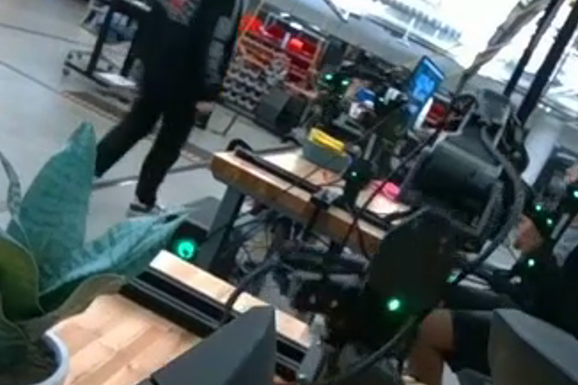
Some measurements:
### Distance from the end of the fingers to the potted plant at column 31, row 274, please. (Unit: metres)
0.314

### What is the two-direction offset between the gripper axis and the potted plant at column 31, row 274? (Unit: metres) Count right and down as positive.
[-0.201, 0.085]

